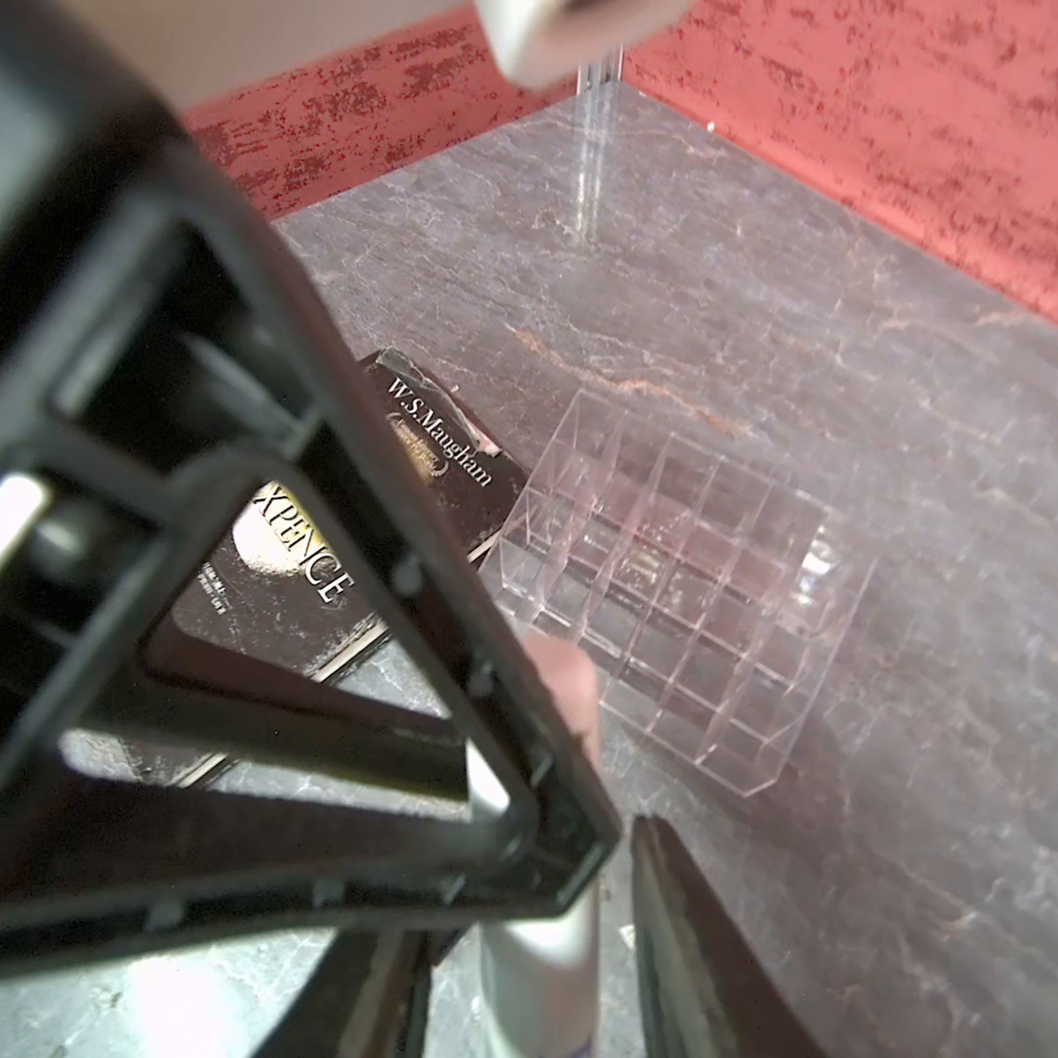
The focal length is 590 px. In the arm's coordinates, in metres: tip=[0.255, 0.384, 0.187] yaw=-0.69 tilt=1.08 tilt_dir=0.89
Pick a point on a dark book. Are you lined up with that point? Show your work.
Dark book: at (275, 604)
Spot straight below the gripper: (529, 857)
Gap right in the image ≈ -0.123 m
Gap up in the image ≈ 0.119 m
Image right, in the arm's axes = (cos(yaw), sin(yaw)) = (cos(-0.69), sin(-0.69)) = (0.771, -0.637)
Image up, in the arm's axes = (-sin(yaw), cos(yaw)) = (0.637, 0.771)
Move = gap right × image right + gap up × image up = -0.123 × (0.771, -0.637) + 0.119 × (0.637, 0.771) = (-0.019, 0.170) m
New position = tip + move = (0.255, 0.384) + (-0.019, 0.170) = (0.236, 0.554) m
Distance to move = √((-0.019)² + 0.170²) = 0.171 m
Lined up (within 0.02 m)? 0.171 ≥ 0.02, so no
